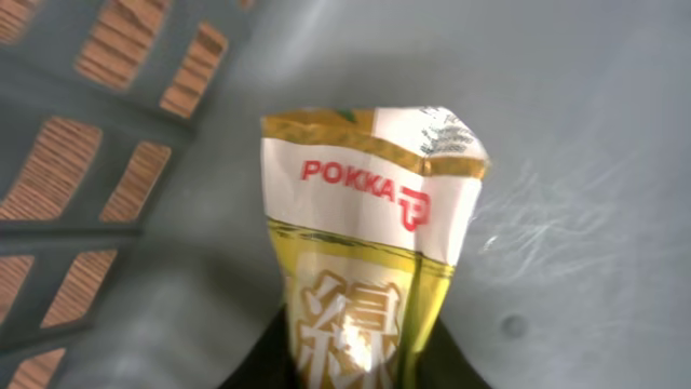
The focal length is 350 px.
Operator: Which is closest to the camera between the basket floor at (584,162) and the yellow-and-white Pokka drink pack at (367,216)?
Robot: yellow-and-white Pokka drink pack
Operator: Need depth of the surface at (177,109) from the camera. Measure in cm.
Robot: 10.0
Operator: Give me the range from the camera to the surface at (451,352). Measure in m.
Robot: 0.064
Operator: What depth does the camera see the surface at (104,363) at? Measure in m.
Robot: 0.118
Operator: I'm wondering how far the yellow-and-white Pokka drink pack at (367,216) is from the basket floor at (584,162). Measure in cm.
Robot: 8.1
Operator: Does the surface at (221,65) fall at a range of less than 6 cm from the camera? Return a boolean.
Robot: False
